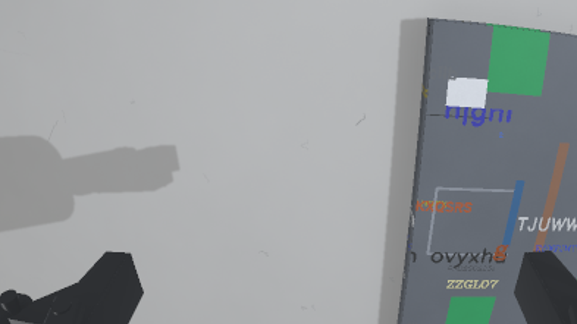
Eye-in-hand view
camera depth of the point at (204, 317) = 0.262 meters
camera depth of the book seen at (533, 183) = 0.182 meters
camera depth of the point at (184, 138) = 0.213 meters
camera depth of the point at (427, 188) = 0.192 meters
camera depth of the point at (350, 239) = 0.222 meters
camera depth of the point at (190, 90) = 0.203 meters
